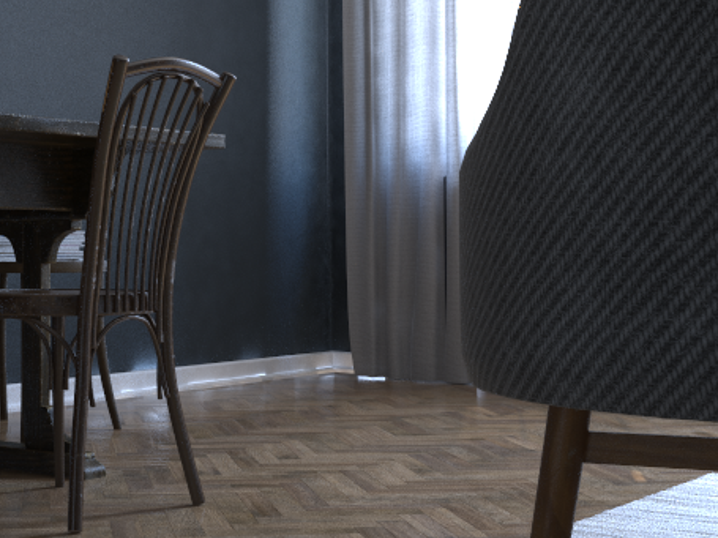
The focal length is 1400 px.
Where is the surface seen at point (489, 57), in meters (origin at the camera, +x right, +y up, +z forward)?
(0.46, 0.75, 4.98)

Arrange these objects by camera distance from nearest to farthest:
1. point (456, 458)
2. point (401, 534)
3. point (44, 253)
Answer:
point (401, 534) < point (44, 253) < point (456, 458)

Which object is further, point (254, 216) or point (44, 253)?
point (254, 216)

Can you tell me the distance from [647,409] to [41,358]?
2101 mm

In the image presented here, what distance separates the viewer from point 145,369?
464 cm

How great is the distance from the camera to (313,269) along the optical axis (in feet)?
18.0

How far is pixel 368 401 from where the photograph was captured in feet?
14.7

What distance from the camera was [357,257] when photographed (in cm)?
528

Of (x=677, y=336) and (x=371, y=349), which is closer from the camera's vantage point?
(x=677, y=336)

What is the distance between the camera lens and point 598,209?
1.10 meters

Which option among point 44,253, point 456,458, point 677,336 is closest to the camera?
point 677,336

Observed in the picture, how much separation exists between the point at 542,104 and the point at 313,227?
171 inches

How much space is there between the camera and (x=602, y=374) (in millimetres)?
1107

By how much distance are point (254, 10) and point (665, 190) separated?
4230 millimetres

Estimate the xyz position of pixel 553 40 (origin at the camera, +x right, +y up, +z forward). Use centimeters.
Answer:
(15, 18, 112)

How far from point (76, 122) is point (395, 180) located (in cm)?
269

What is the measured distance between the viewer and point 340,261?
554 centimetres

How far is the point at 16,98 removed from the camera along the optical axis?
4.12 m

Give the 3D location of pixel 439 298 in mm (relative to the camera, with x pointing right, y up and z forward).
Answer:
(284, -105, 5136)

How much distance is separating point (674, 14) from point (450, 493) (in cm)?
190

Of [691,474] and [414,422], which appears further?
[414,422]

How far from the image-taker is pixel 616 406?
110cm

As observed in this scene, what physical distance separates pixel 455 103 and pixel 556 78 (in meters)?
3.96
